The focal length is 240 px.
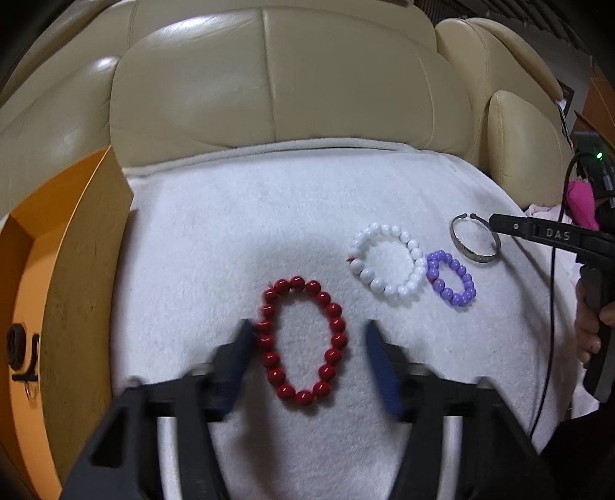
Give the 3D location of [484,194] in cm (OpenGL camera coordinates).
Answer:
(25.9, 10.2, -26.2)

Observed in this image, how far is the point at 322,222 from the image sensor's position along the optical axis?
0.183 m

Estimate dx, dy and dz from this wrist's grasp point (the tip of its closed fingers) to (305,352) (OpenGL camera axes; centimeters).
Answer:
(-0.1, -1.3, 0.9)

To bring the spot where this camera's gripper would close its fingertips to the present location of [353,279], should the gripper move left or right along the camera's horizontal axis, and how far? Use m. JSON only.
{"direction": "right", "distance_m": 0.030}

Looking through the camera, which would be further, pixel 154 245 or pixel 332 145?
pixel 332 145

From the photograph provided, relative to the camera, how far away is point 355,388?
0.365 ft

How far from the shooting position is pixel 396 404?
0.066m

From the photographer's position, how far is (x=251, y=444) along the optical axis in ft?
0.293

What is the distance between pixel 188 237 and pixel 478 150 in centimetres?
64.1

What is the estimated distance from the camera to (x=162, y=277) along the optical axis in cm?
14.0

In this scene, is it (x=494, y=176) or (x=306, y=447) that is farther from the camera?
(x=494, y=176)

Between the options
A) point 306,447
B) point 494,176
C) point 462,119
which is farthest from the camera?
point 494,176

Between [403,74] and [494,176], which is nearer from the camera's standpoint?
[403,74]

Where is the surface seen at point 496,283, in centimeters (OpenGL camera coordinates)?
(17.4, -1.8, -16.5)

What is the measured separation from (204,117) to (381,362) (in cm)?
30.0

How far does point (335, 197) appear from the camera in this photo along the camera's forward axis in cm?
20.6

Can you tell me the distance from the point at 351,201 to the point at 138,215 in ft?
0.660

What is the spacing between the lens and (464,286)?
0.529ft

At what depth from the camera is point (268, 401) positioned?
10.4 cm

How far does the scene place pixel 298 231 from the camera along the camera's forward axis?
17.5 centimetres

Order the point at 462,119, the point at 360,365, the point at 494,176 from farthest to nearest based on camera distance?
the point at 494,176 > the point at 462,119 > the point at 360,365

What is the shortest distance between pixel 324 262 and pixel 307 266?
0.040ft

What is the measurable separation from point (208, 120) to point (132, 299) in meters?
0.221

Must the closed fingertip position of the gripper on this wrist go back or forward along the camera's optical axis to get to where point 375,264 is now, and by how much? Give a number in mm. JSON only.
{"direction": "forward", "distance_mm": 32}

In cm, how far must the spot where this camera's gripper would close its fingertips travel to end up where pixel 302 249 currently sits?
5.6

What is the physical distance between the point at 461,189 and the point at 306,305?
268mm

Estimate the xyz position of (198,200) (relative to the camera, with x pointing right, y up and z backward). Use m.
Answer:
(-0.098, 0.057, -0.193)
